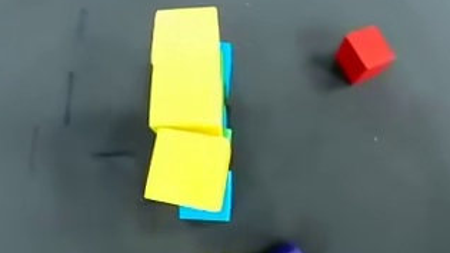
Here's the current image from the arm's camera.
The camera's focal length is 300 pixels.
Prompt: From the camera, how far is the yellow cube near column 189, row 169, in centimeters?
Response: Somewhere near 12.0 centimeters.

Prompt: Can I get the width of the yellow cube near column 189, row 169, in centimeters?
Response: About 3.0 centimeters, judging by the image.

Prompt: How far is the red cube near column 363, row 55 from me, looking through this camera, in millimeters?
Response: 189 millimeters.

